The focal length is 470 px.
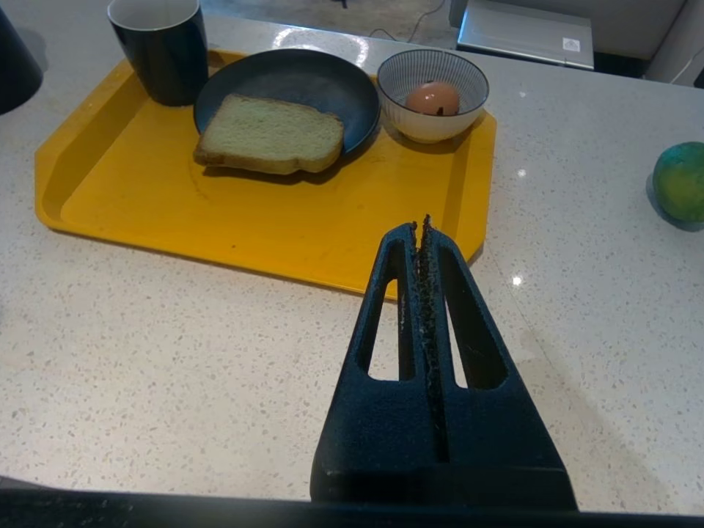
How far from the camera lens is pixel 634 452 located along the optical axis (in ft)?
1.080

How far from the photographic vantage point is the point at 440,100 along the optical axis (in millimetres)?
490

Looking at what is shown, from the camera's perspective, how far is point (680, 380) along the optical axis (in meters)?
0.360

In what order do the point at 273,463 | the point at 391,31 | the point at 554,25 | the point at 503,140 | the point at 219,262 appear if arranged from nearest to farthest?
the point at 273,463
the point at 219,262
the point at 503,140
the point at 554,25
the point at 391,31

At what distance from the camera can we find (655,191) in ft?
1.482

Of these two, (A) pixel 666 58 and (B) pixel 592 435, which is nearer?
(B) pixel 592 435

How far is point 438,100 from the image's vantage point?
0.490m

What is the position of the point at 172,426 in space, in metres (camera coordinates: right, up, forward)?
(-0.129, -0.117, 0.340)

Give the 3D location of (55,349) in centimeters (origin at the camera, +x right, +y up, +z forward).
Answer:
(-23.2, -6.7, 37.3)

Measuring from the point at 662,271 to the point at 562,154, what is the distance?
16.4 centimetres

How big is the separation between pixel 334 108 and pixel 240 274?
23.2cm

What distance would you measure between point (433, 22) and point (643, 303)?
2.093 m

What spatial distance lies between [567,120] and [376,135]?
0.749ft

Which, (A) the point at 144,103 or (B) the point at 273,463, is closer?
(B) the point at 273,463

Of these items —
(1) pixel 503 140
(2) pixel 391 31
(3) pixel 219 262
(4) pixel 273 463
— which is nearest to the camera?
(4) pixel 273 463

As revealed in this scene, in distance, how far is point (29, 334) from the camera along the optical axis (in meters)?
0.380

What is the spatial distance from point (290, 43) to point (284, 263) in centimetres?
35.4

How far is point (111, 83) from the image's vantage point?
20.69 inches

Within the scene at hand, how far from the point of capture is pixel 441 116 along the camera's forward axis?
1.453 ft

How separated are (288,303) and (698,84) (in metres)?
1.709

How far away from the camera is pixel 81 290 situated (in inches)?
15.87

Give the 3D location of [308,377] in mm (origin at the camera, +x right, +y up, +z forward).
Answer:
(-33, -87, 360)

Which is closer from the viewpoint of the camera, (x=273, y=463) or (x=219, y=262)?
(x=273, y=463)
